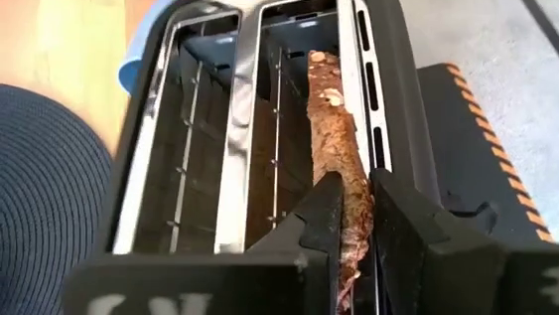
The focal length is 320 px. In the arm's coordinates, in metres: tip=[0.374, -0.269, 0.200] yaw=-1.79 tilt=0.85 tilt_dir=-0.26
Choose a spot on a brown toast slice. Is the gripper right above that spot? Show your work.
Brown toast slice: at (334, 136)
Spot straight below the gripper: (347, 189)
Error right in the picture: about -0.004 m
Error up in the picture: about 0.019 m
Picture right, in the arm's axes = (cos(yaw), sin(yaw)) = (cos(-1.79), sin(-1.79)) = (-0.217, -0.976)
Picture up, in the arm's axes = (-sin(yaw), cos(yaw)) = (0.976, -0.217)
Move = error right * picture right + error up * picture up = -0.004 * (-0.217, -0.976) + 0.019 * (0.976, -0.217) = (0.019, 0.000) m
Goal = tip + move = (0.374, -0.269) + (0.019, 0.000) = (0.393, -0.269) m
Length of the move = sqrt(0.019^2 + 0.000^2) = 0.019 m
Lined up (within 0.02 m)? 0.019 < 0.02, so yes
